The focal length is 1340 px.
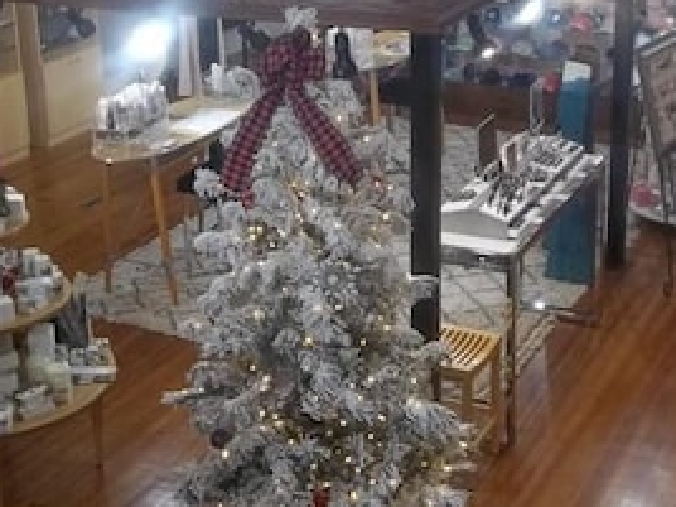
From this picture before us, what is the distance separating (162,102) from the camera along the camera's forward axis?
9.39m

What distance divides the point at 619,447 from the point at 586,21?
5.61 m

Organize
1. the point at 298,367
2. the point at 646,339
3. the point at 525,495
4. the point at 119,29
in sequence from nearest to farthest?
the point at 298,367, the point at 525,495, the point at 646,339, the point at 119,29

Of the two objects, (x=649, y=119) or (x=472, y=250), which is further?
(x=649, y=119)

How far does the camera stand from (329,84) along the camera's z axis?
5.36 metres

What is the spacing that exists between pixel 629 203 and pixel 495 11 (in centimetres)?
326

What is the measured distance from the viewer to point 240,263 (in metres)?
5.27

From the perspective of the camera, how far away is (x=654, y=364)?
7744mm

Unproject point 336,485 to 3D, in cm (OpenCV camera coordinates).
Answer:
(0, 93, 553)

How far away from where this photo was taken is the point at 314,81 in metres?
5.32

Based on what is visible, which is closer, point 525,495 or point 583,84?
point 525,495

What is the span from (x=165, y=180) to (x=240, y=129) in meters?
5.55

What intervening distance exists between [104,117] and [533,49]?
4.51 metres

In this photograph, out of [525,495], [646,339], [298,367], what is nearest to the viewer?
[298,367]

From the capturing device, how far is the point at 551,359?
7.87 m

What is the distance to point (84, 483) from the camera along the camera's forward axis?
676cm

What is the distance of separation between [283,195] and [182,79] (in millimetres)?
6509

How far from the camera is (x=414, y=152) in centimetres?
575

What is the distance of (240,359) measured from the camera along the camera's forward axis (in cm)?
550

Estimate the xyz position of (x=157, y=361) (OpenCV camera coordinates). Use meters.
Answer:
(-1.06, 0.63, 8.00)

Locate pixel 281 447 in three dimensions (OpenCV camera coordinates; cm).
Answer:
(-22, 77, 542)

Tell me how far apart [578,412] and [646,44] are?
2.84 meters

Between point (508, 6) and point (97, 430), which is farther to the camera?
point (508, 6)
